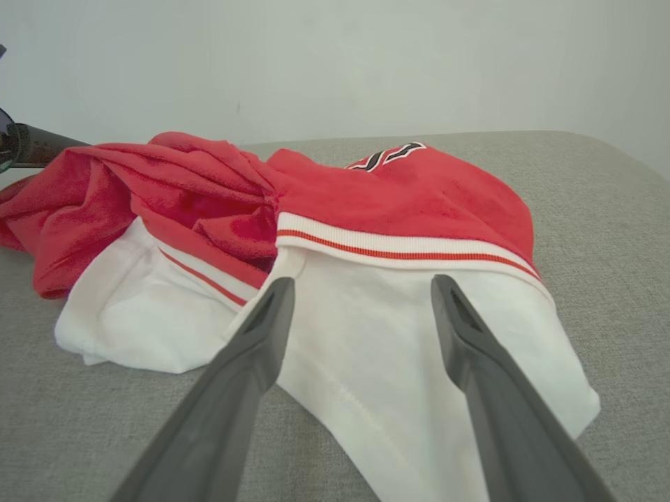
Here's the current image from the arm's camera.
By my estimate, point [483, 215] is 0.176m from the camera.
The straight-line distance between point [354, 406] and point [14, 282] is 0.230m.
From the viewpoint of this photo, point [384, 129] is 0.593m away.
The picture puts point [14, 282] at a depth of 0.229m.
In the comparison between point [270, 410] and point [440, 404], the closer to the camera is point [440, 404].
